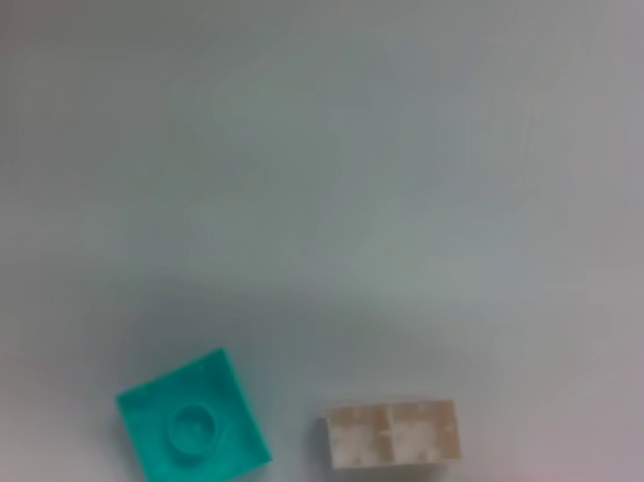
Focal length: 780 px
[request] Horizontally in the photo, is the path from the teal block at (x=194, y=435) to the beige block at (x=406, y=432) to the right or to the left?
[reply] right
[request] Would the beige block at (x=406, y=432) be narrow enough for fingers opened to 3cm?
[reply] Yes.
